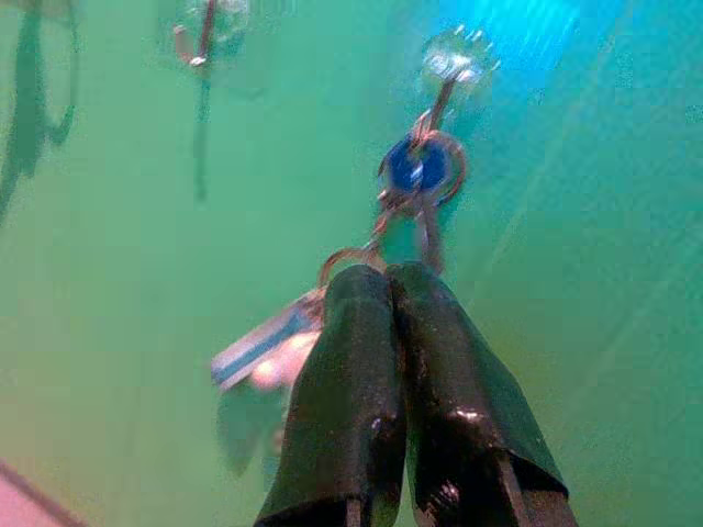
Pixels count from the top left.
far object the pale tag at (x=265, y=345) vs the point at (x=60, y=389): the point at (x=60, y=389)
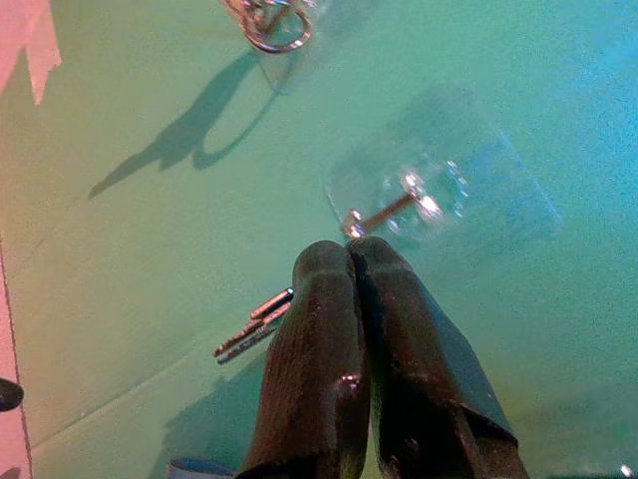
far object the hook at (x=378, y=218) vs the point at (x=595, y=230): the hook at (x=378, y=218)
